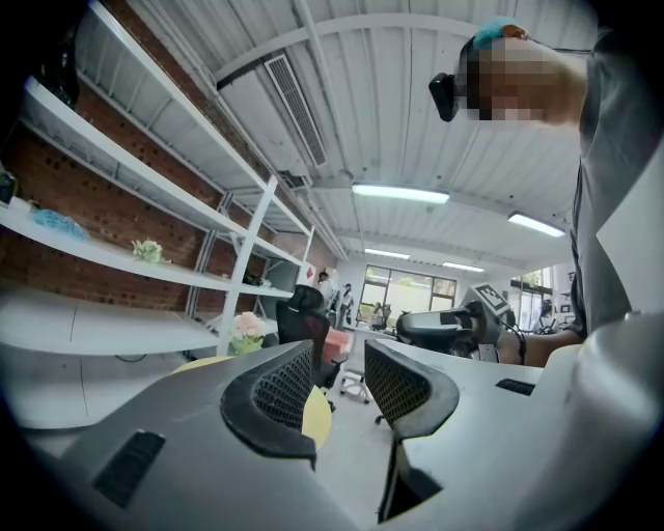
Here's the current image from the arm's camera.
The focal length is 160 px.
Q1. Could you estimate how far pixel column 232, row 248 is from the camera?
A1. Close to 162.1 cm.

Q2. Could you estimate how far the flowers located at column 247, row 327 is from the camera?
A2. Close to 45.8 cm.

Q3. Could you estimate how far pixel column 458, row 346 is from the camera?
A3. Close to 19.0 cm.

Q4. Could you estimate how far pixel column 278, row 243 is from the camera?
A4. Close to 240.4 cm.

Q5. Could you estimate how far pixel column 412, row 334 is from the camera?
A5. Close to 19.4 cm.

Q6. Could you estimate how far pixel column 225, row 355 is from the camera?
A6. Close to 98.7 cm.

